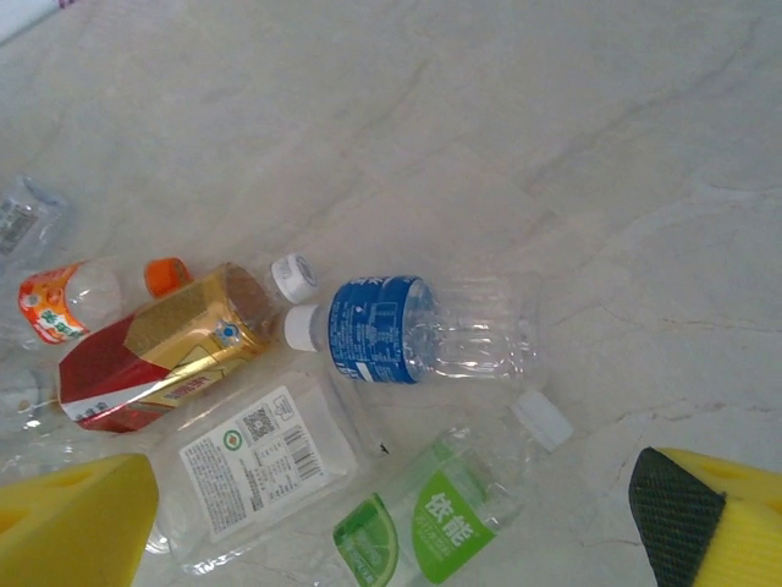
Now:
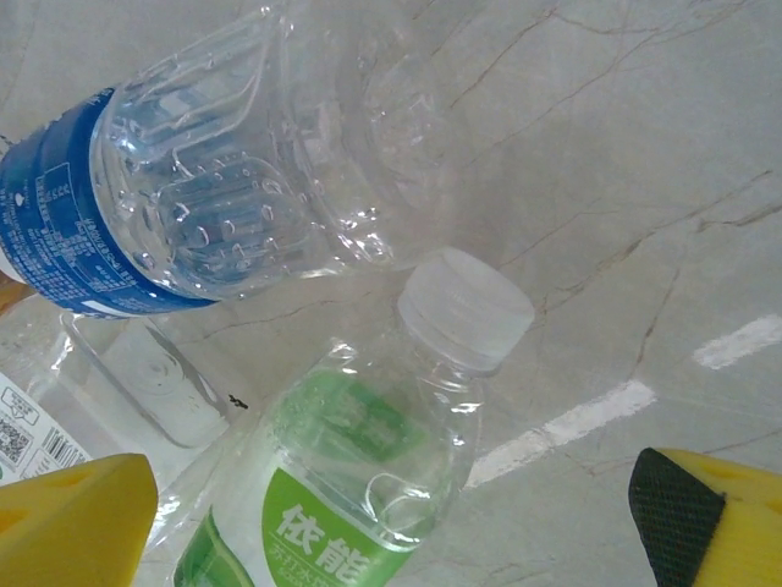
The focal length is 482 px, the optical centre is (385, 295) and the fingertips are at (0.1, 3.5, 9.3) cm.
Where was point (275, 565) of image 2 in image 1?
[416, 527]
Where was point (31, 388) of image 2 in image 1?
[298, 399]
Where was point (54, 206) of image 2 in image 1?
[380, 317]
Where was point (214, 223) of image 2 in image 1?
[453, 345]
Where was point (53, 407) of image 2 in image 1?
[306, 413]
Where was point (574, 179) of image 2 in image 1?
[598, 377]
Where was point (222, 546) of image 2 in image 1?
[385, 512]
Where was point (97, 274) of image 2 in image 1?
[383, 351]
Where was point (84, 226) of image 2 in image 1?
[394, 330]
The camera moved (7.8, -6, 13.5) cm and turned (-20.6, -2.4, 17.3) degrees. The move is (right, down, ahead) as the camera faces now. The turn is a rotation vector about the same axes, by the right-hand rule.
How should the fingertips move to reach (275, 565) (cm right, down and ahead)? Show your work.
Same point in image 1: (416, 527)
Lens distortion: small
Corrected for the turn = (416, 527) rotated by (20.6, 2.4, -17.3) degrees = (470, 321)
Parallax in y = 321 − 565 = -244 px
Pixels from centre = 321 − 295 = 26 px
Depth = (focal length × move down − pixels from centre × move ahead) ÷ parallax = (482 × (-6) − 26 × 13.5) ÷ (-244) = (-2892 − 351) ÷ (-244) = -3243 ÷ (-244) = 13.3 cm
Right of the camera = (x − centre x) × depth ÷ focal length = (275 − 385) × 13.3 ÷ 482 = -3.0 cm
Down from the camera = (y − centre y) × depth ÷ focal length = (565 − 295) × 13.3 ÷ 482 = 7.5 cm
Offset = (right, down, depth) − fingertips = (-3.0, 7.5, 13.3) − (0.1, 3.5, 9.3) = (-3.1, 4.0, 4.0) cm
Between the fingers? no
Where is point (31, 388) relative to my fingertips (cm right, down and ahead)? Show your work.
Same point in image 1: (298, 399)
Lens distortion: small
Corrected for the turn = (298, 399) rotated by (20.6, 2.4, -17.3) degrees = (328, 244)
Parallax in x = 328 − 31 = 297 px
Pixels from centre = 328 − 385 = -57 px
Depth = (focal length × move right − pixels from centre × move ahead) ÷ parallax = (482 × 7.8 − (-57) × 13.5) ÷ 297 = (3759.6 − (-769.5)) ÷ 297 = 4529.1 ÷ 297 = 15.2 cm
Right of the camera ≈ -11.3 cm
Down from the camera ≈ 3.0 cm
Offset = (right, down, depth) − fingertips = (-11.3, 3.0, 15.2) − (0.1, 3.5, 9.3) = (-11.4, -0.5, 5.9) cm
Between the fingers? no
